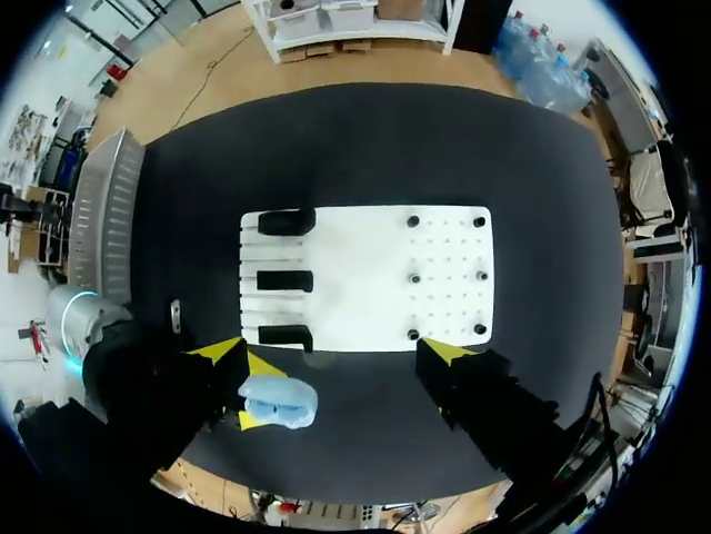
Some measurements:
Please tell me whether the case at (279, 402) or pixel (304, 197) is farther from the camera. Pixel (304, 197)
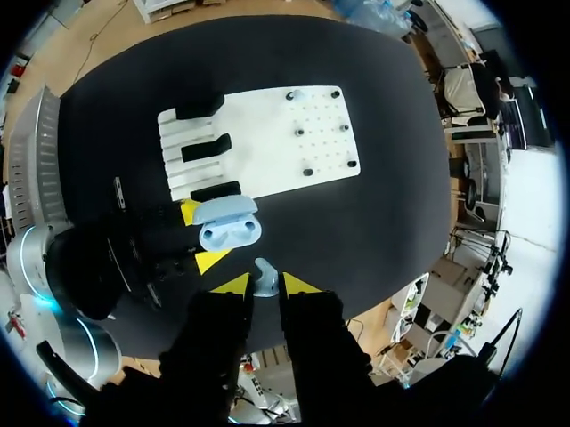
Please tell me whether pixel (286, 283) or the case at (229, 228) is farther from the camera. The case at (229, 228)
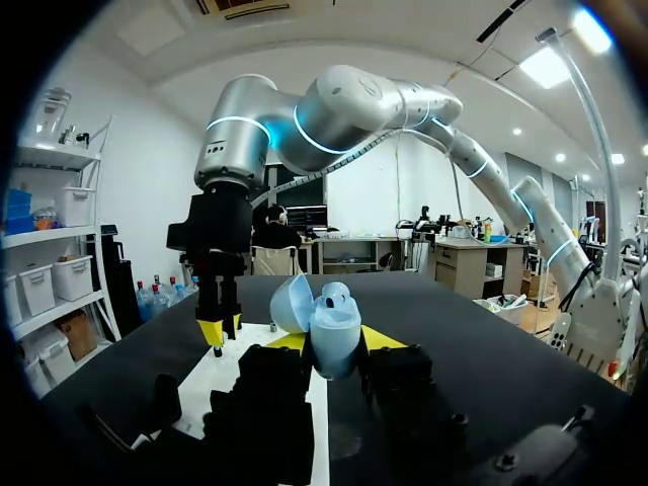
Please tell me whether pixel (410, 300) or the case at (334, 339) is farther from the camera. Pixel (410, 300)
